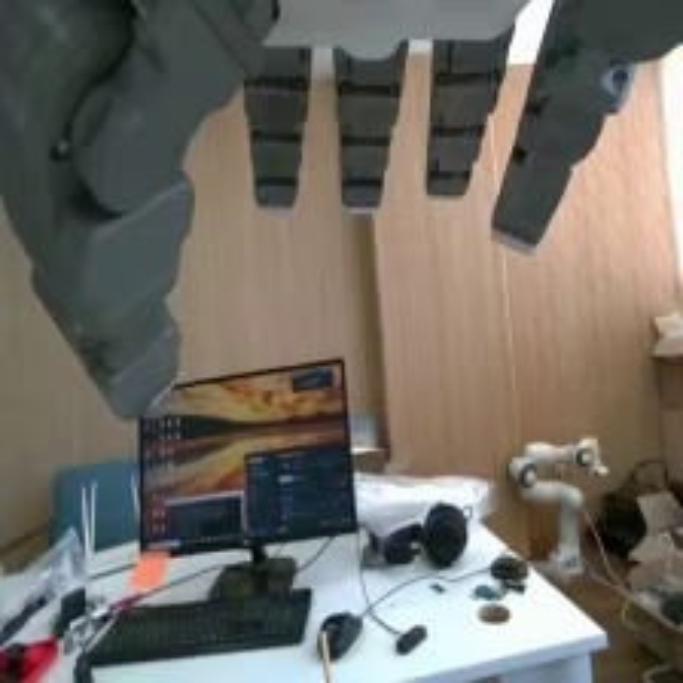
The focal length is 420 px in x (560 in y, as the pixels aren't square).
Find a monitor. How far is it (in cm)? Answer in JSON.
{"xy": [257, 458], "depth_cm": 101.6}
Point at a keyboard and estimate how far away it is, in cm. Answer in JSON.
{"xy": [272, 620], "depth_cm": 82.7}
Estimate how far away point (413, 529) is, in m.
1.070
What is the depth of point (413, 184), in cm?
258.4
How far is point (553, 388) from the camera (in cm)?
266.9
